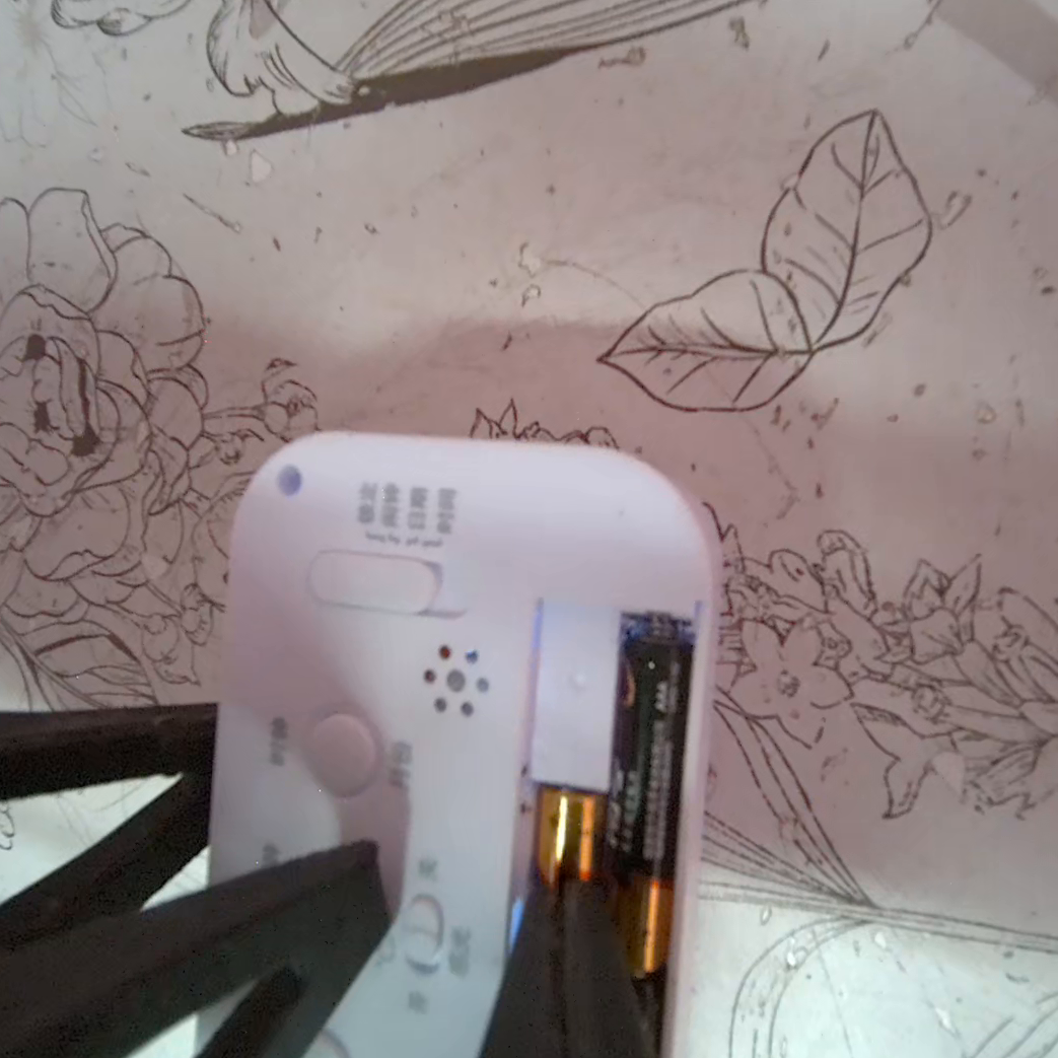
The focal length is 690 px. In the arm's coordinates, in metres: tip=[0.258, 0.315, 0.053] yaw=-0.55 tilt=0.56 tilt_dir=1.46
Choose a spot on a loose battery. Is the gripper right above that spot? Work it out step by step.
Loose battery: pixel (566, 823)
Spot straight below the gripper: (621, 816)
Gap right in the picture ≈ 0.001 m
Gap up in the picture ≈ 0.014 m
Picture right, in the arm's axes = (cos(yaw), sin(yaw)) = (cos(-0.55), sin(-0.55)) = (0.853, -0.523)
Picture up, in the arm's axes = (-sin(yaw), cos(yaw)) = (0.523, 0.853)
Move = gap right × picture right + gap up × picture up = 0.001 × (0.853, -0.523) + 0.014 × (0.523, 0.853) = (0.008, 0.011) m
Target = tip + move = (0.258, 0.315) + (0.008, 0.011) = (0.266, 0.326) m
Distance to move = √(0.008² + 0.011²) = 0.014 m
Lined up (within 0.02 m)? 0.014 < 0.02, so yes
